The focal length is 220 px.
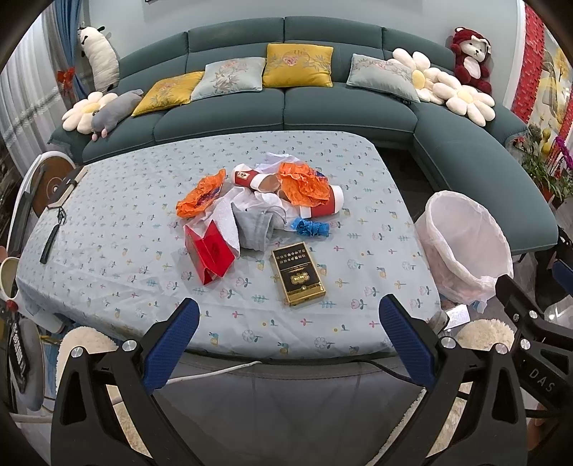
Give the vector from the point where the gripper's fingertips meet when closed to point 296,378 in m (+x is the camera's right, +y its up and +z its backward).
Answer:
(0.011, -0.146, -0.101)

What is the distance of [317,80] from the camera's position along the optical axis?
101.4 cm

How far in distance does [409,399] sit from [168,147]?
0.866m

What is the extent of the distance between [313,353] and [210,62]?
67.04 inches

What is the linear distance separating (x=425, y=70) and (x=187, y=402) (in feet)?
6.580

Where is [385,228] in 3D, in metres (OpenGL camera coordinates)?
(0.185, 0.008, -0.386)

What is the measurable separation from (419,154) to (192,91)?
1.320 meters

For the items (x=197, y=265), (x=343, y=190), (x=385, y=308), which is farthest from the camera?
(x=343, y=190)

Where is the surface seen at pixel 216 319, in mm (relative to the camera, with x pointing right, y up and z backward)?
(-103, -125, -291)

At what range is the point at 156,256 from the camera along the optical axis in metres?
0.360

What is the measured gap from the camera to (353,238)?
1.229 ft

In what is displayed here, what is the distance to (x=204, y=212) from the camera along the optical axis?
390 mm

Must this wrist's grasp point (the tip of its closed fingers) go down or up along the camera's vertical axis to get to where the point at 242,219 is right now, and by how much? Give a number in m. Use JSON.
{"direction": "up", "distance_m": 0.058}

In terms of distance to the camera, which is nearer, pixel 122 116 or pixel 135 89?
pixel 122 116

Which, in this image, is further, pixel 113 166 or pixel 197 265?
pixel 113 166

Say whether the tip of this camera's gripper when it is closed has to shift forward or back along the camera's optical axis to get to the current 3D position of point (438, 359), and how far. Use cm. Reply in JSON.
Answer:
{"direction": "back", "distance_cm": 7.1}

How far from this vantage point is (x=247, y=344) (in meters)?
0.270

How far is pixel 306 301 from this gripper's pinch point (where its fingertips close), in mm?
188

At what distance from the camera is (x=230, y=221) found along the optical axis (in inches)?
13.97

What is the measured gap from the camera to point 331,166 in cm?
50.3

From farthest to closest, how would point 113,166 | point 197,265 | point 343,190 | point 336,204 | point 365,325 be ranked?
point 113,166 → point 343,190 → point 336,204 → point 197,265 → point 365,325

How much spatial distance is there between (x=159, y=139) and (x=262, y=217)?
1.019 m

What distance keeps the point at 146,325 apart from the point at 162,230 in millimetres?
197

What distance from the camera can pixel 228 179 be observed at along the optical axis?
1.608 feet

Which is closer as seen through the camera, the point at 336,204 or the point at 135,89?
the point at 336,204

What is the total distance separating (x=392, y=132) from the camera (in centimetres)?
95.9

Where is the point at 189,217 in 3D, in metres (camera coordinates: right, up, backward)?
(-0.186, 0.030, -0.389)
